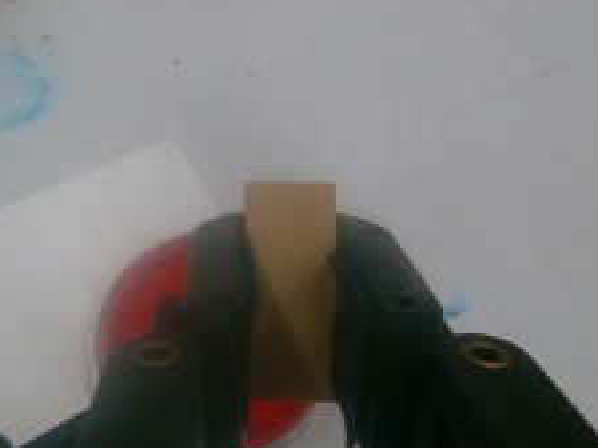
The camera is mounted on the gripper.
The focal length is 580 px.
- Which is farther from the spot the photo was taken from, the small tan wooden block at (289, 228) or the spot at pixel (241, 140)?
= spot at pixel (241, 140)
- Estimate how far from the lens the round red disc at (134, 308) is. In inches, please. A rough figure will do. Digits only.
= 7
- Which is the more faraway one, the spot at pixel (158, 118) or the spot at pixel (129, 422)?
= spot at pixel (158, 118)
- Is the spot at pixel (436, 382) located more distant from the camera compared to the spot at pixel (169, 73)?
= No.
